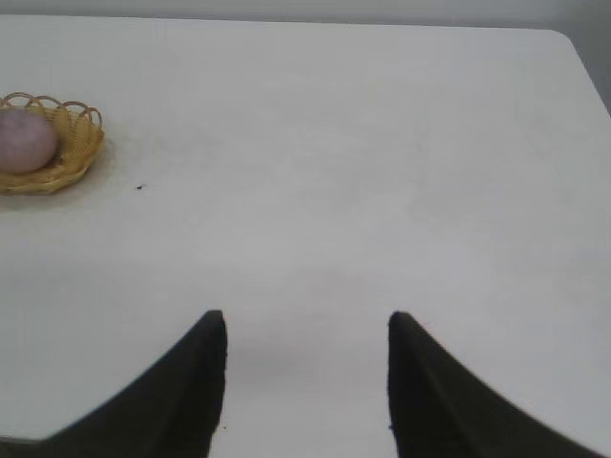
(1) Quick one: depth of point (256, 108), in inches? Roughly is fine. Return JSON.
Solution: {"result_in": 21}
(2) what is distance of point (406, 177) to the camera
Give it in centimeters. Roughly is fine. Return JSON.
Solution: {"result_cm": 45}
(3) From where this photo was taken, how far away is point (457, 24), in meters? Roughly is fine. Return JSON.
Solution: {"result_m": 0.66}
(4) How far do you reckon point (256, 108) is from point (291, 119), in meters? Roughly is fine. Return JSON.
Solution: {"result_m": 0.04}
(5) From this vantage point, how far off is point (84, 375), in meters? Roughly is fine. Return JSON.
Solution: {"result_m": 0.34}
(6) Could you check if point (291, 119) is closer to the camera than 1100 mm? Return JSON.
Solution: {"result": true}
